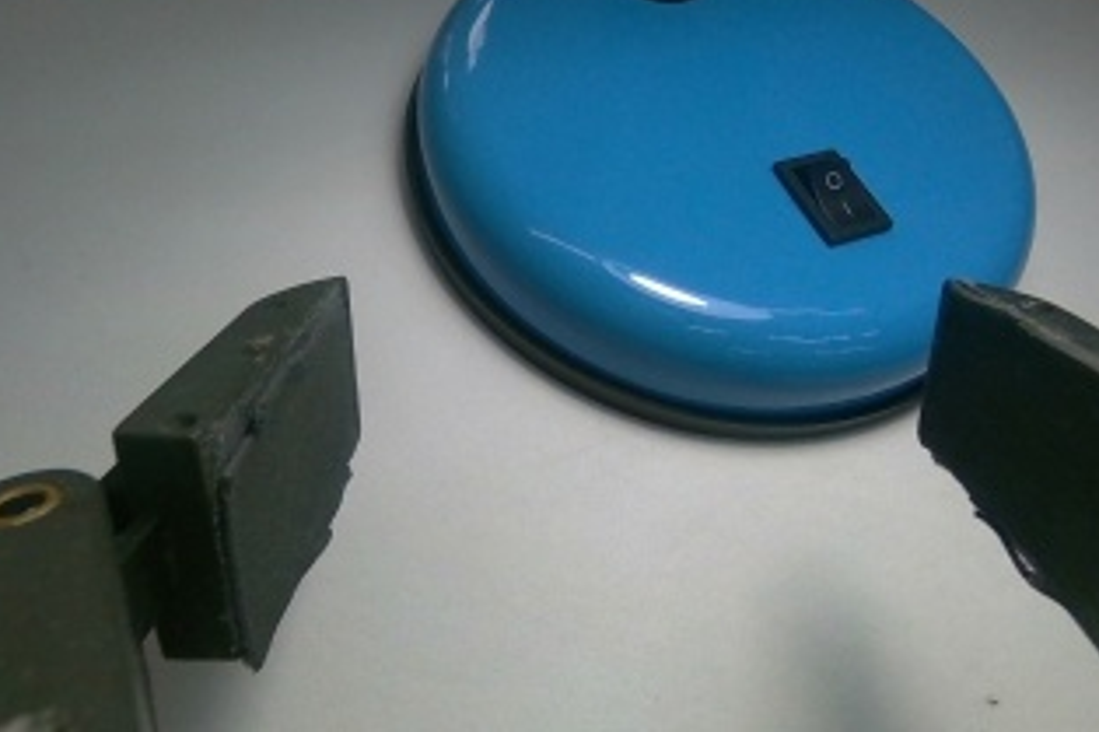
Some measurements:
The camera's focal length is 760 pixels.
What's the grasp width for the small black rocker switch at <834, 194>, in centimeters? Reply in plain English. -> The width across the small black rocker switch at <834, 194> works out to 2.0 centimeters.
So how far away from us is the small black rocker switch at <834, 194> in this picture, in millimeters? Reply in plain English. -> The range from the camera to the small black rocker switch at <834, 194> is 148 millimeters.
